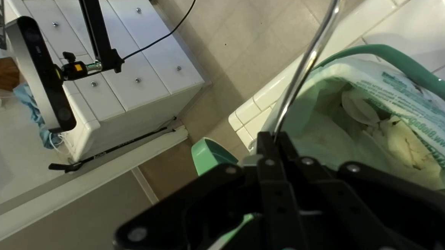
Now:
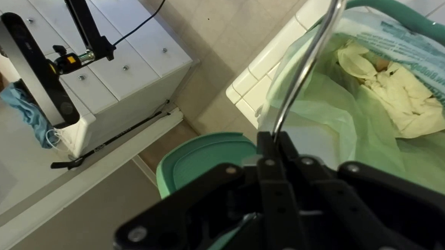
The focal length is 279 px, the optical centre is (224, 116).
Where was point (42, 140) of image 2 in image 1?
[45, 140]
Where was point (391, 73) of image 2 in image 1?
[394, 123]
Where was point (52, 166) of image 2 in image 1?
[50, 167]
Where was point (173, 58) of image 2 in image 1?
[185, 77]
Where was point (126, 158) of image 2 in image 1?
[125, 168]
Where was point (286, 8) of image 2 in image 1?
[302, 43]
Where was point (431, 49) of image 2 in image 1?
[431, 107]
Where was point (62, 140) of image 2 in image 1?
[65, 142]
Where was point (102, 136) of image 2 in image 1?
[104, 143]
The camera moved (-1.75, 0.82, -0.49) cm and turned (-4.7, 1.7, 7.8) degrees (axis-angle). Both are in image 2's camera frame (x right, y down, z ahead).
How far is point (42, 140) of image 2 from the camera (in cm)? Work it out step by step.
In image 1: (45, 140)
Lens distortion: small
Without the rotation = (45, 140) rotated by (4.7, -1.7, -7.8) degrees = (38, 142)
Shift in x = 38 - 42 = -4 px, too small to triangulate
Estimated depth ≈ 150.9 cm
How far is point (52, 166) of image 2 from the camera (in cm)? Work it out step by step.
In image 1: (50, 167)
Lens distortion: small
Without the rotation = (50, 167) rotated by (4.7, -1.7, -7.8) degrees = (48, 168)
Shift in x = 48 - 52 = -4 px, too small to triangulate
Estimated depth ≈ 153.6 cm
